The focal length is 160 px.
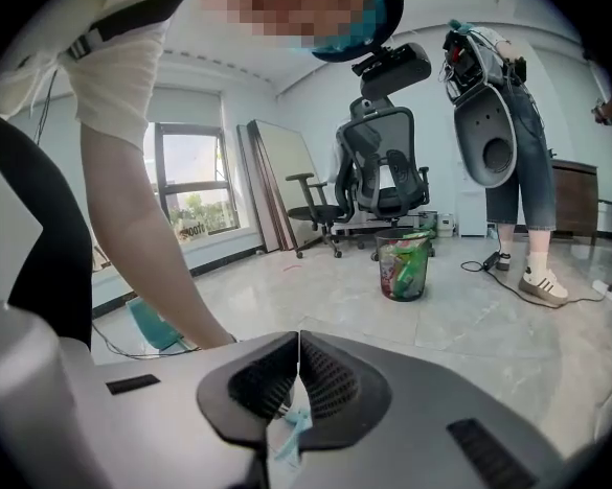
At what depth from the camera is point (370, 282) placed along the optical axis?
0.854 meters

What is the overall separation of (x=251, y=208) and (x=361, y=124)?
1.805m

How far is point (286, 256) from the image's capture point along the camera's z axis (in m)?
1.886

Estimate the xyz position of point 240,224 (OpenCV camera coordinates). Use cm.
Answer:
(-102.5, -32.4, 232.8)

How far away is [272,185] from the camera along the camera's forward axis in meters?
2.127

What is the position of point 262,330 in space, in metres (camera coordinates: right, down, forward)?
(-0.186, 0.371, 0.607)

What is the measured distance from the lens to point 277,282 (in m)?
1.132

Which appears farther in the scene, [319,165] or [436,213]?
[319,165]

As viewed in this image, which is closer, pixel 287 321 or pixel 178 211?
pixel 287 321

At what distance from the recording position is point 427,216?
1.487 meters

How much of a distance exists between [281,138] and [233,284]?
234.8cm

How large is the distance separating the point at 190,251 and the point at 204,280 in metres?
0.507

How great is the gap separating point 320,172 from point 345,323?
8.352 ft

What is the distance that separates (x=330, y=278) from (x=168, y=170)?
7.944 feet

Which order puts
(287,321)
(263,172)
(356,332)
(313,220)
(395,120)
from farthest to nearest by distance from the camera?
(263,172)
(313,220)
(395,120)
(287,321)
(356,332)

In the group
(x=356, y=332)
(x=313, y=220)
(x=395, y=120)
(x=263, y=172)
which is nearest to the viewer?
(x=356, y=332)

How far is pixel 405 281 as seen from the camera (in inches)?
23.26

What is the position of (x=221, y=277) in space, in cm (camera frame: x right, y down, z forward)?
(-89.4, 34.6, 151.1)

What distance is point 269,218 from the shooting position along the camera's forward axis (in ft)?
7.768

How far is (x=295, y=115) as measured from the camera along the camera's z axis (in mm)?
2479

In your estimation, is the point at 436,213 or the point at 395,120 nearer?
the point at 395,120

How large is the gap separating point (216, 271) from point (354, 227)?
1.855 m

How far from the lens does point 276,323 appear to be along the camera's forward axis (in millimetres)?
649
